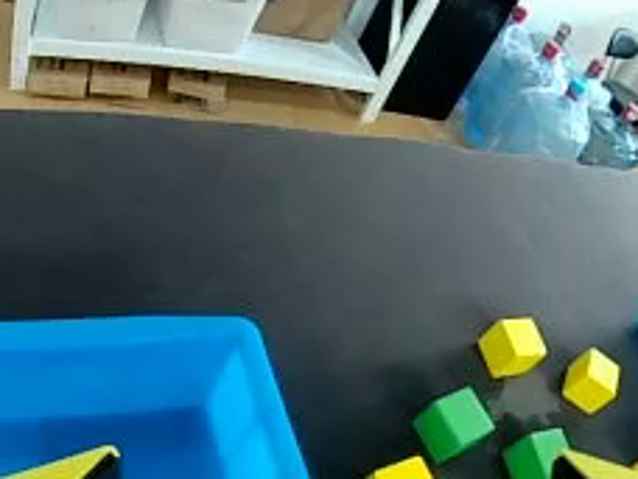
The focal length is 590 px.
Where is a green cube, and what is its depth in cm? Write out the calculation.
Pixel: (454, 421)
Endpoints: (422, 442), (482, 406)
Size in the image = sqrt((482 - 422)^2 + (442 - 406)^2) = 70 px
Actual size ≈ 4.0 cm
Distance = focal length * actual size / size in the image = 590 * 4.0 / 70 = 33.7 cm
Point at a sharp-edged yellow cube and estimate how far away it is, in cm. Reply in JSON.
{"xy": [591, 385], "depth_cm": 38.5}
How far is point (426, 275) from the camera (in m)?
0.43
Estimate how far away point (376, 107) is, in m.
1.87
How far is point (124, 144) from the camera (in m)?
0.39
